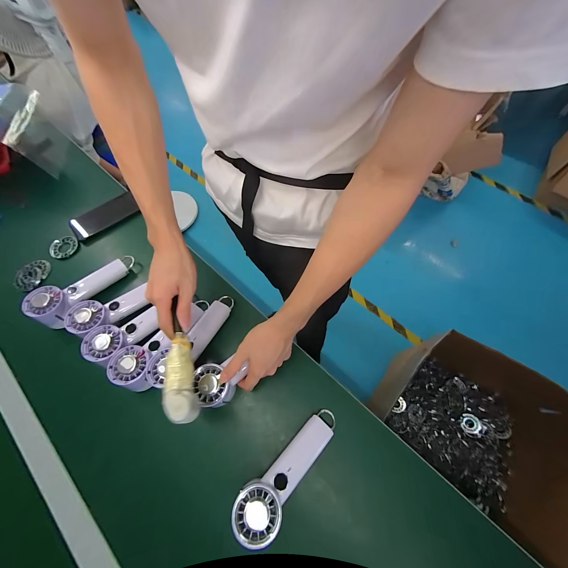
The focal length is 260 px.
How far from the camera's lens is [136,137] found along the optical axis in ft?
1.088

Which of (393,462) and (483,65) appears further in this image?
(393,462)

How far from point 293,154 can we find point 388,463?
3.384 feet

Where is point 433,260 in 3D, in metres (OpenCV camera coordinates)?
(1.199, -0.187, 2.056)

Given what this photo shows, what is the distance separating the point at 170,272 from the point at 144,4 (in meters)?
0.271

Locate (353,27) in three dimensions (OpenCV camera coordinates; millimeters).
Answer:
(43, -159, 158)

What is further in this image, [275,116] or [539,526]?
[539,526]

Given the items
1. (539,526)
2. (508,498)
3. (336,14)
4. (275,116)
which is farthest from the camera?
(508,498)

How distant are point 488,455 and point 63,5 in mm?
1347

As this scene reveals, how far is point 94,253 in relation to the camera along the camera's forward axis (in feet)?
1.995

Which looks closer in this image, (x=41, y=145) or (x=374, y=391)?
(x=41, y=145)

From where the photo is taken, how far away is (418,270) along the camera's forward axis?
2096mm

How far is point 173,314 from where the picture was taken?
376 millimetres

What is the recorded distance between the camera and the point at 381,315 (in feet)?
4.398

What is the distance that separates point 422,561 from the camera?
676 millimetres

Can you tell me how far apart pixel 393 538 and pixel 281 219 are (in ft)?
3.157

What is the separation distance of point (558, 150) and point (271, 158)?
6.501 ft

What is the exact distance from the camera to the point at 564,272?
1621 millimetres

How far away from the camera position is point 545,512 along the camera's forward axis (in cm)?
65.7

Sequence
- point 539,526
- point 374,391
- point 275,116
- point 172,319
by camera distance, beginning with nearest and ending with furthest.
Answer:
point 275,116, point 172,319, point 539,526, point 374,391

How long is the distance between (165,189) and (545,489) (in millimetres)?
1153

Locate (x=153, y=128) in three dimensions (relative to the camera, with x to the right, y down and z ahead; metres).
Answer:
(-0.179, -0.213, 0.351)

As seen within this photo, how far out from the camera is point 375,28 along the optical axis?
15.5 cm
